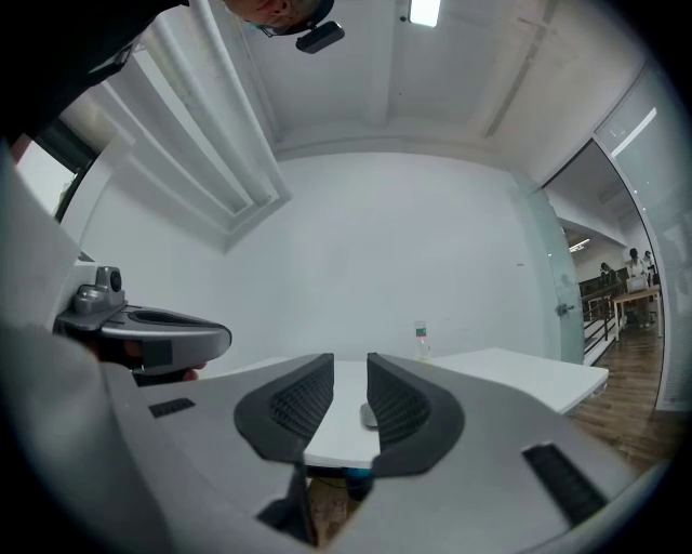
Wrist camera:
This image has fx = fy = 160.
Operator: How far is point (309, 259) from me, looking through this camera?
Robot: 98.9 cm
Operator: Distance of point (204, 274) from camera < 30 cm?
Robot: nope
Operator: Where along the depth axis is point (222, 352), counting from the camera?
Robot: 11.5 cm
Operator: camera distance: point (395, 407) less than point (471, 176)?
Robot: yep
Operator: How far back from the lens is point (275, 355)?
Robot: 87.0 cm
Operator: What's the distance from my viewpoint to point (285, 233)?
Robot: 103.5 cm
